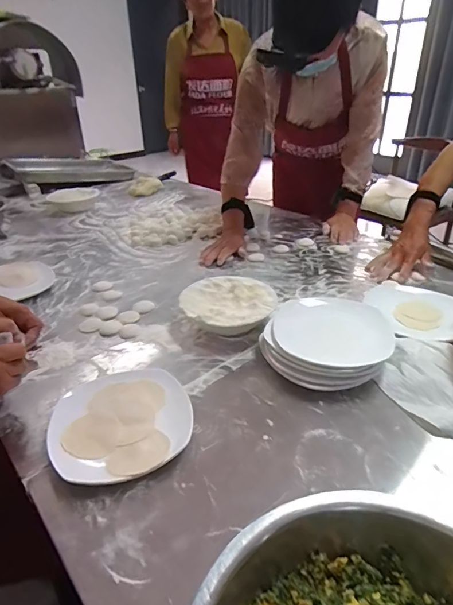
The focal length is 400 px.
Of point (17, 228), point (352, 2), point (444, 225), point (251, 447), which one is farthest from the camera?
point (444, 225)

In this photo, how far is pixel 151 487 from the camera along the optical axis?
46.5cm

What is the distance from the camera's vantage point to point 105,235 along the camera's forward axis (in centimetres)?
118.0

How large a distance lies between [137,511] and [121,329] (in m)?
0.36

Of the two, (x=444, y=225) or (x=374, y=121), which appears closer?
(x=374, y=121)

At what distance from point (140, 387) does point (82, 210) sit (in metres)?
0.95

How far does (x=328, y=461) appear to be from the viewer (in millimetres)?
482

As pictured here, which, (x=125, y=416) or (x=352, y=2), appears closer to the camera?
(x=125, y=416)

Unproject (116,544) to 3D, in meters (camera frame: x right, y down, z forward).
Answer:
(-0.113, 0.248, 0.409)

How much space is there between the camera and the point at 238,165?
109.1 cm

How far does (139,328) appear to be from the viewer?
74.1cm

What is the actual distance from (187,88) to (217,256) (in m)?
1.59

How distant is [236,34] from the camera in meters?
2.00

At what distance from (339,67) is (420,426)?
89.6cm

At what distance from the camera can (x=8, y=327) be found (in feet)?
1.78

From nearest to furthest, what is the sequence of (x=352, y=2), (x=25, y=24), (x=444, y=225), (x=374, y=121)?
(x=352, y=2), (x=374, y=121), (x=25, y=24), (x=444, y=225)

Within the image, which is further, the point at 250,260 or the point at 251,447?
the point at 250,260

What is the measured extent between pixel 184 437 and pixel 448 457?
1.069 feet

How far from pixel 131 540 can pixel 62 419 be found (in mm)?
198

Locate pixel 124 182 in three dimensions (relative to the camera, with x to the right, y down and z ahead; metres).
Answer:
(-0.439, -0.512, 1.711)

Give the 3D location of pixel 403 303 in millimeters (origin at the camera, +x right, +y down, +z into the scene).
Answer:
(353, 3, 796)

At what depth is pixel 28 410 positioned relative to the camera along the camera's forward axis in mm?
569

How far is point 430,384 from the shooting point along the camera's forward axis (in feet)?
1.90
